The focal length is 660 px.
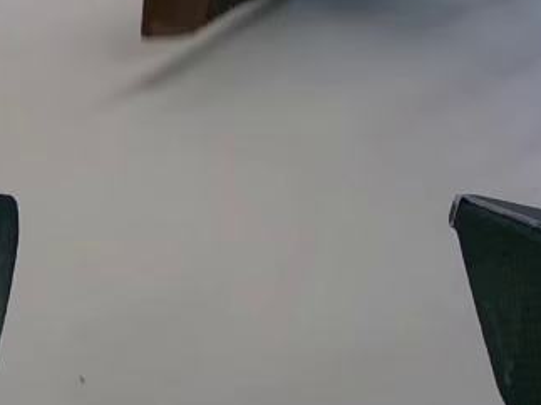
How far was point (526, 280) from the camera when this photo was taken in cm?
8.6

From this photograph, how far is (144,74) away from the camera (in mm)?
230

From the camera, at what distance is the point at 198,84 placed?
0.23m

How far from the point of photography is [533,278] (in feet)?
0.28
